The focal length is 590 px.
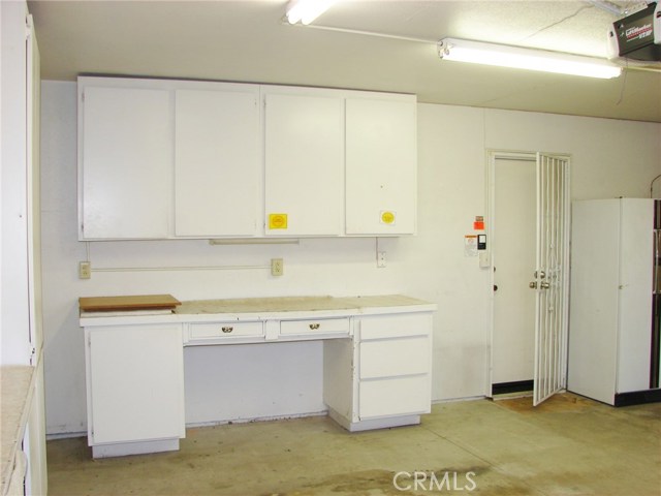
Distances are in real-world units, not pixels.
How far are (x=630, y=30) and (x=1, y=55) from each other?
259cm

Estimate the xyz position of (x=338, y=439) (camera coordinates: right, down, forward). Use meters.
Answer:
(0.05, 1.26, 3.87)

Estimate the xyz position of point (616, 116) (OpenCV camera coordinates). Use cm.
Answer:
(253, -117, 521)

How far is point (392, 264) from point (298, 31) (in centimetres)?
212

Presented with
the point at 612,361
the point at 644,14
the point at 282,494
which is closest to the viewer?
the point at 644,14

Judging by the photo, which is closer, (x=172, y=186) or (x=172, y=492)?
(x=172, y=492)

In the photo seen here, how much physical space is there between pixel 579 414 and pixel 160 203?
3434mm

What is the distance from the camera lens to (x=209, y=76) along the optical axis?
3.79 m

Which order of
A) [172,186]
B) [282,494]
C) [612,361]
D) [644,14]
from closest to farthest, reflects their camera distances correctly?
[644,14] < [282,494] < [172,186] < [612,361]

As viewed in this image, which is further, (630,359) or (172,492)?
(630,359)

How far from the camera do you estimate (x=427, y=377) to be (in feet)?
13.3

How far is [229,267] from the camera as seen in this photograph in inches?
163

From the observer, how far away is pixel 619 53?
99.3 inches

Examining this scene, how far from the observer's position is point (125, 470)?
11.0 feet

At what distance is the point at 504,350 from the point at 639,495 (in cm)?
192

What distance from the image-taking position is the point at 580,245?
5.03 metres

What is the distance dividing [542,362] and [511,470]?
1496 mm

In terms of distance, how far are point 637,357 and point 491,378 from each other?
3.85 ft

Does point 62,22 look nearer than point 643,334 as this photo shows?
Yes

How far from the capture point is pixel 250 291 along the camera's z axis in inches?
165

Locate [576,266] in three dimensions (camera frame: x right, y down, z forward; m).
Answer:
(2.13, 0.16, 5.07)

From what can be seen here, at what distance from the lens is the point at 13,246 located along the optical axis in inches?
94.9

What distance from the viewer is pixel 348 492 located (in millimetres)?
3098
